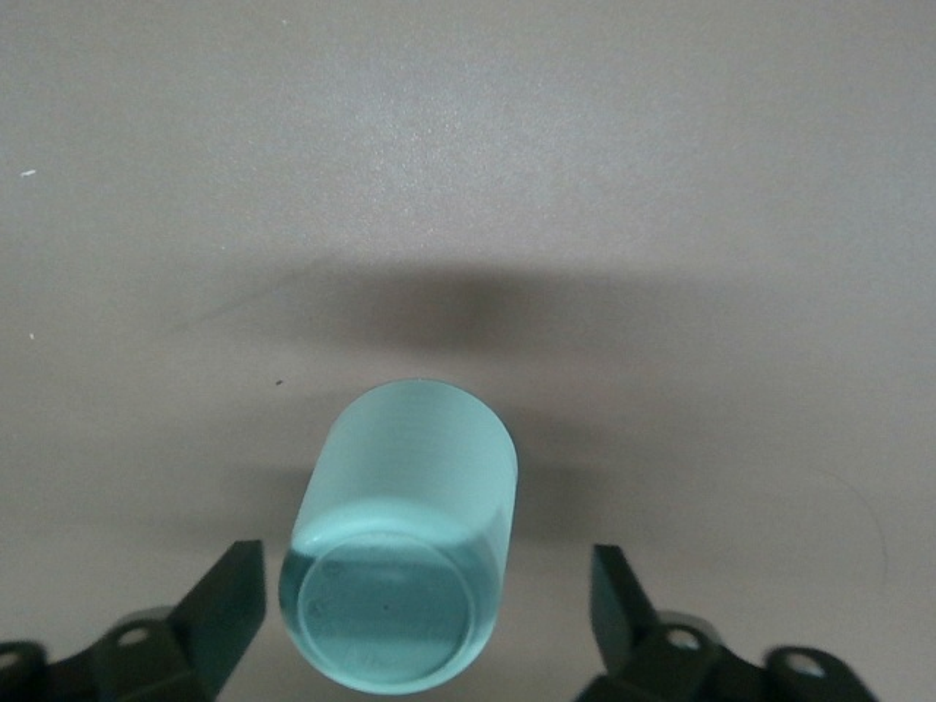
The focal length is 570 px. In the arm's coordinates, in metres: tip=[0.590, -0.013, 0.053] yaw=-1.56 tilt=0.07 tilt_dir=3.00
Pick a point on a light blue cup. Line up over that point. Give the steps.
Light blue cup: at (391, 578)
Where the gripper would land: (434, 559)
Gap right in the picture ≈ -0.009 m
Gap up in the picture ≈ 0.011 m (measured in the arm's xy plane; from this camera angle, the point appears below the landing spot)
Picture right, in the arm's axes = (cos(yaw), sin(yaw)) = (cos(-1.56), sin(-1.56)) = (0.011, -1.000)
Picture up, in the arm's axes = (-sin(yaw), cos(yaw)) = (1.000, 0.011)
Move = gap right · picture right + gap up · picture up = -0.009 · (0.011, -1.000) + 0.011 · (1.000, 0.011) = (0.011, 0.009) m
New position = tip + move = (0.590, -0.013) + (0.011, 0.009) = (0.601, -0.004) m
Distance to move = √(0.011² + 0.009²) = 0.014 m
Already lined up (within 0.02 m)? 0.014 < 0.02, so yes
